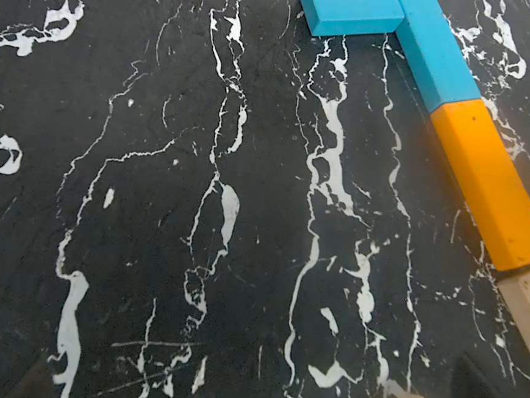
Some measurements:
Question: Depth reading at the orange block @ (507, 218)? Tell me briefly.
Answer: From where the picture was taken, the orange block @ (507, 218) is about 21 cm away.

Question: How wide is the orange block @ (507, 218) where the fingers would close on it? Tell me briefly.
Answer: For the orange block @ (507, 218), the width is 3 cm.

